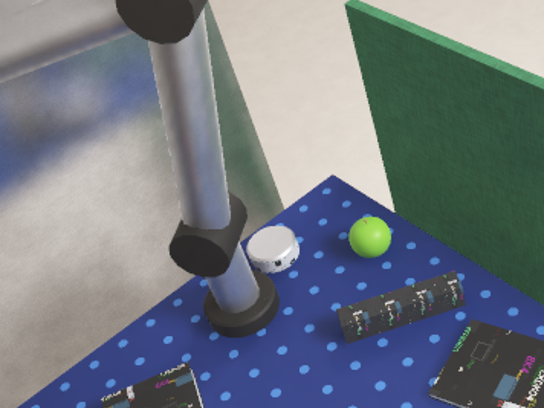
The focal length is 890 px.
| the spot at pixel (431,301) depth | 1.3 m |
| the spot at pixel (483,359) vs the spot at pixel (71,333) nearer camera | the spot at pixel (483,359) |
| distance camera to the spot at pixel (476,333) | 1.3 m |
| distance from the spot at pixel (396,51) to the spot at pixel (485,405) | 0.6 m |
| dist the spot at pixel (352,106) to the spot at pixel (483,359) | 1.7 m |
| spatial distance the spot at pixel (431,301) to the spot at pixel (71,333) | 0.8 m |
